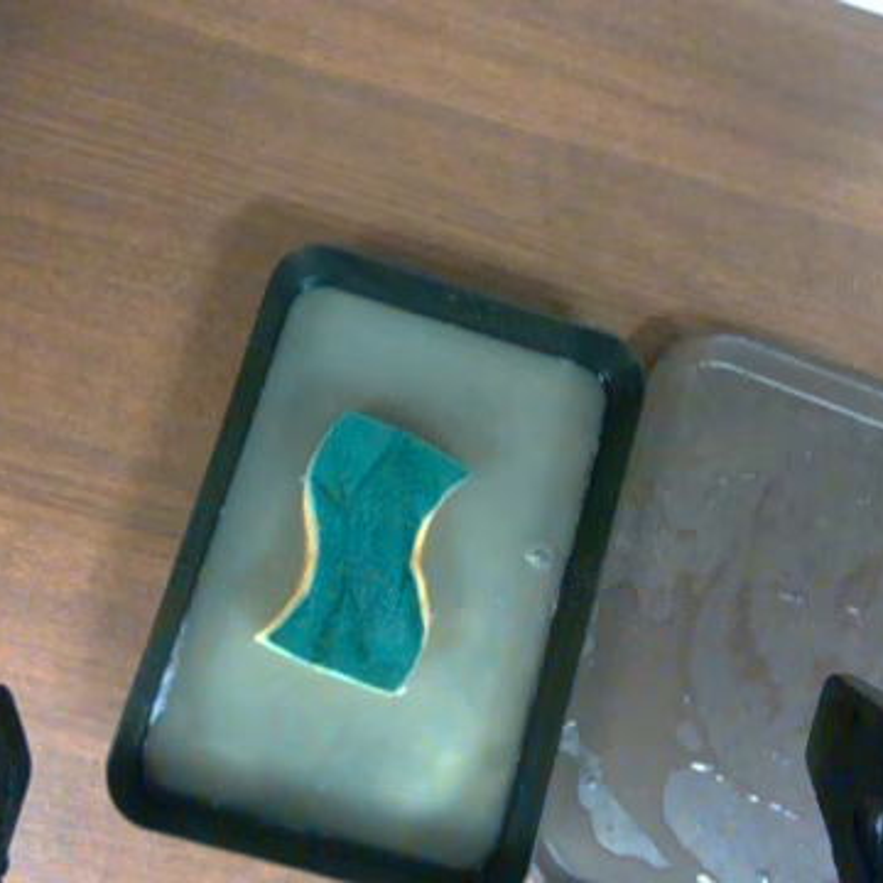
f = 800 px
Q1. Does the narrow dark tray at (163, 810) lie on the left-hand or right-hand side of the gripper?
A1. left

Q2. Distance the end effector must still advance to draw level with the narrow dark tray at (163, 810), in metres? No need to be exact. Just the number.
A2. 0.17

